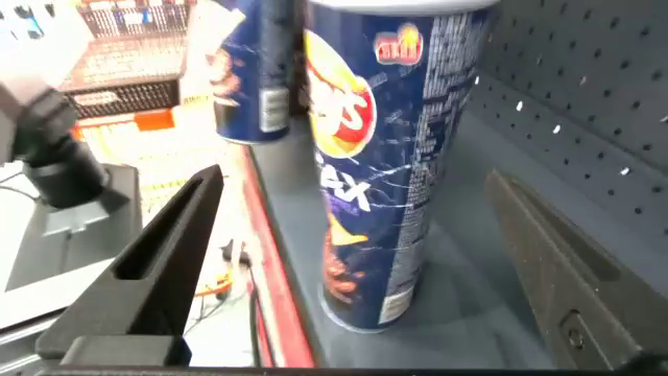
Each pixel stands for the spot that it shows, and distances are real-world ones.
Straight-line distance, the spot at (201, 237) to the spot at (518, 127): 402 millimeters.
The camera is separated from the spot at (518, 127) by 400 millimeters.
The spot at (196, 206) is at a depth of 98 millimeters.
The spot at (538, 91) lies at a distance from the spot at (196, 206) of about 389 millimeters.
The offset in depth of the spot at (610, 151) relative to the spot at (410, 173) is 158 millimeters.
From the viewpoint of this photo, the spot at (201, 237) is 101 millimeters away.
